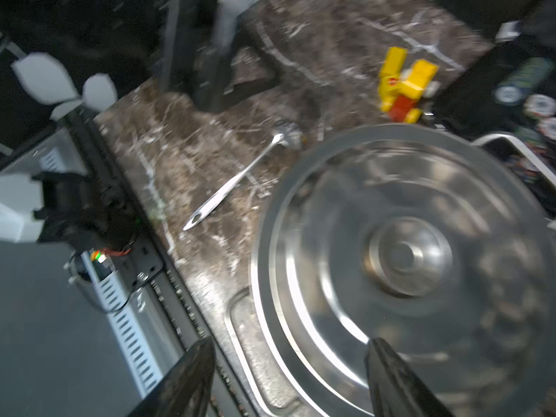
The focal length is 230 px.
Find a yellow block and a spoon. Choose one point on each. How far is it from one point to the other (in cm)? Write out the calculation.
Yellow block: pixel (396, 54), depth ≈ 44.9 cm
Spoon: pixel (287, 135), depth ≈ 41.7 cm
Gap across the image ≈ 26.1 cm
Depth gap = 44.9 − 41.7 = 3.2 cm
Total distance = √(gap across the image² + depth gap²) = √(26.1² + 3.2²) = 26.3 cm
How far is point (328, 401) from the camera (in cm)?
19.2
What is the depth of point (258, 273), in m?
0.22
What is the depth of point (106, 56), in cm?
48.3
